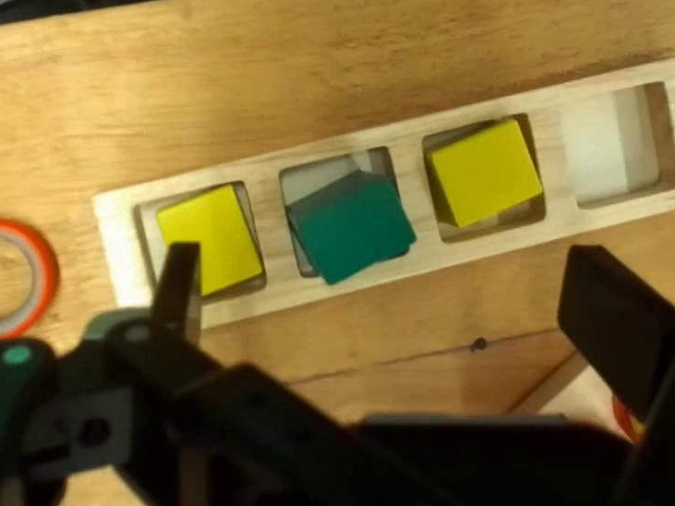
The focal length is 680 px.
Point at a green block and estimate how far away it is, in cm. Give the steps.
Pixel: (351, 225)
Opposite edges: (304, 250), (400, 201)
Span in the image = sqrt((400 - 304)**2 + (250 - 201)**2) = 108 px
Real span ~ 3.4 cm
Depth = focal length * real span / span in the image = 680 * 3.4 / 108 = 21.4 cm
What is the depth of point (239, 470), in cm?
8.7
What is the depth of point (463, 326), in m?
0.252
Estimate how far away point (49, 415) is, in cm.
10.4
